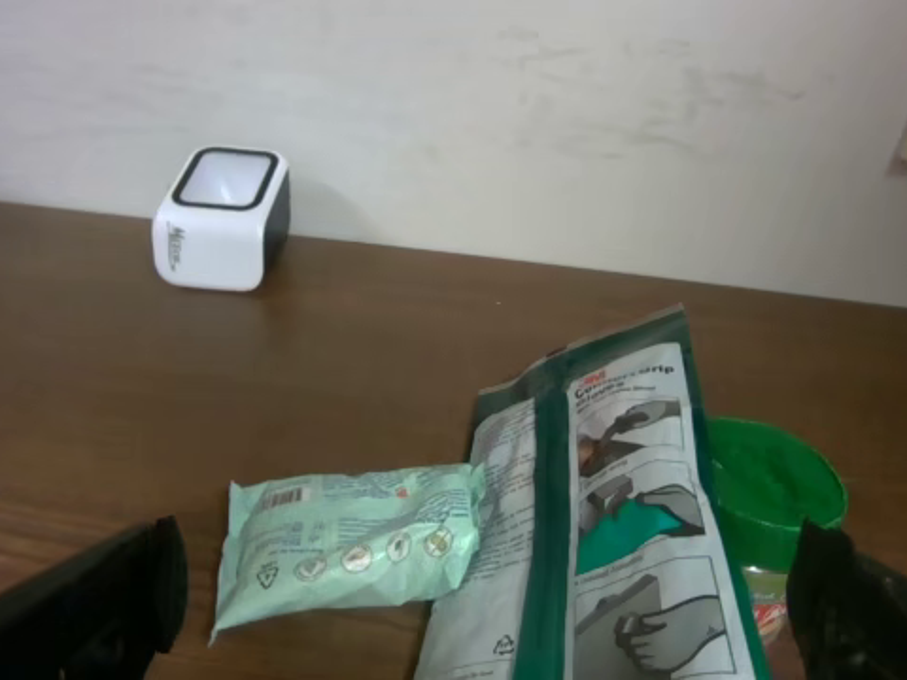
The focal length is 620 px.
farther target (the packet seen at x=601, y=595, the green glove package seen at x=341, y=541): the green glove package
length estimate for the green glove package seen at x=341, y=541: 11 centimetres
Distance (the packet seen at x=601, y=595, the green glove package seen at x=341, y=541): 12 centimetres
